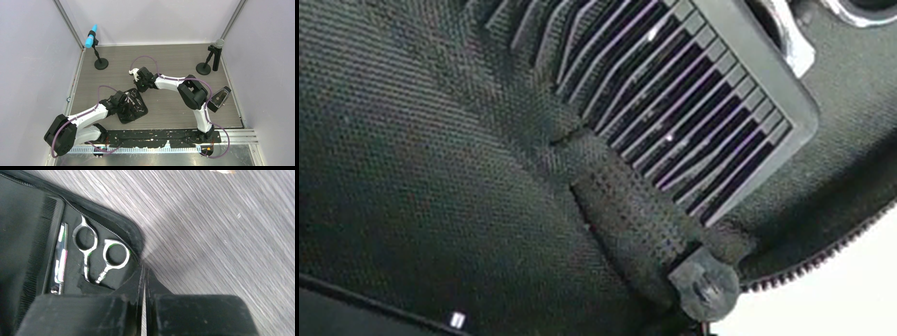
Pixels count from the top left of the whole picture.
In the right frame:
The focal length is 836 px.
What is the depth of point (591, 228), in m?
0.129
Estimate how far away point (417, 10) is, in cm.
9.6
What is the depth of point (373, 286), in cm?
11.5
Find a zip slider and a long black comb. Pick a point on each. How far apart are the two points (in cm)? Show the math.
Zip slider: pixel (706, 285), depth ≈ 14.0 cm
Long black comb: pixel (624, 27), depth ≈ 10.6 cm
Offset in the image plane ≈ 3.6 cm
Depth offset = 14.0 - 10.6 = 3.4 cm
Distance = √(offset in the image plane² + depth offset²) = √(3.6² + 3.4²) = 5.0 cm
